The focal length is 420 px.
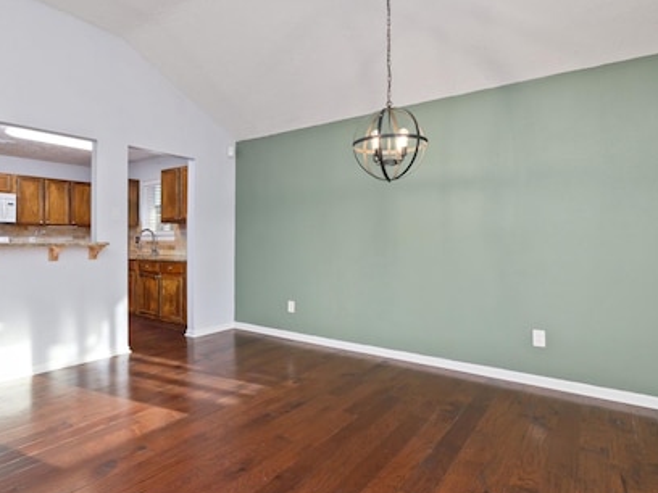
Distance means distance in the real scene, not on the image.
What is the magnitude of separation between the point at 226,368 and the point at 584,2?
12.6 feet

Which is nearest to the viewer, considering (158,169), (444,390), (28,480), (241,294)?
(28,480)

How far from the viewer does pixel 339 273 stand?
4591mm

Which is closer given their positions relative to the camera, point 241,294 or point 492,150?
point 492,150

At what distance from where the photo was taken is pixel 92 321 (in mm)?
3822

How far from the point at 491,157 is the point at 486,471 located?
250cm

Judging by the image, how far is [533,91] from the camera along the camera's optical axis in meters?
3.57

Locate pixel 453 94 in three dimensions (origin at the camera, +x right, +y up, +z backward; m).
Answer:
(1.10, 1.38, -3.87)

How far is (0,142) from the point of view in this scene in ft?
16.3

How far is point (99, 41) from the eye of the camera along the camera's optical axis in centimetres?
372

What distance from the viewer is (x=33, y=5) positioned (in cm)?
323

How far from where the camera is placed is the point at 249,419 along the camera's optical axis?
2702 millimetres

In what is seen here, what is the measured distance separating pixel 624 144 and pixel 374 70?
78.8 inches

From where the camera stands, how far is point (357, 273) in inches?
176

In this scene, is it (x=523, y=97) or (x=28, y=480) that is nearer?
(x=28, y=480)

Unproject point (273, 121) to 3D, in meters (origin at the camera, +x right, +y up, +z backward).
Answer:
(-0.68, 1.47, -4.81)

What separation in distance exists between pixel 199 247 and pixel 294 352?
1730 millimetres

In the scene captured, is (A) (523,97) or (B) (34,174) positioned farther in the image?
(B) (34,174)

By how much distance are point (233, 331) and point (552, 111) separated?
4.06m

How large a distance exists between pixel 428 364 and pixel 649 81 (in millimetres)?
2785

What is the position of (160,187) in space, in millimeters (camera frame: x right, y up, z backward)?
(-2648, 920, -6238)

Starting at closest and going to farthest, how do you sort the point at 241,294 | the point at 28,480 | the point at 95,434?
the point at 28,480 → the point at 95,434 → the point at 241,294

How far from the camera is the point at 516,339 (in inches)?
143
